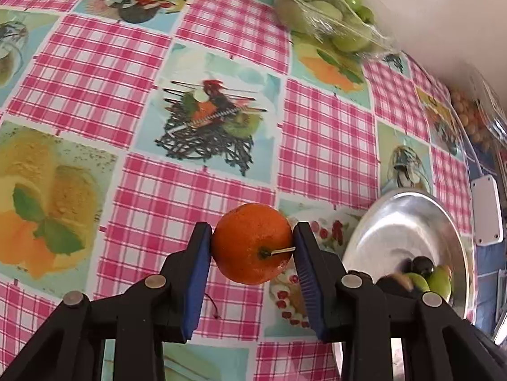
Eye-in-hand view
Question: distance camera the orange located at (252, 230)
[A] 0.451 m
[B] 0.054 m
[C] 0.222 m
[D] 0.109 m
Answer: [D] 0.109 m

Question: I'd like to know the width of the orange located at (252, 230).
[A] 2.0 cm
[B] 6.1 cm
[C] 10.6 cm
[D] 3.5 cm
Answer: [D] 3.5 cm

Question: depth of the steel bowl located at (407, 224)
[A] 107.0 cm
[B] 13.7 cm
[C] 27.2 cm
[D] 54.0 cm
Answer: [C] 27.2 cm

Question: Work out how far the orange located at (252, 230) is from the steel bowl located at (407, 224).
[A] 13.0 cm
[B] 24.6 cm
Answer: [B] 24.6 cm

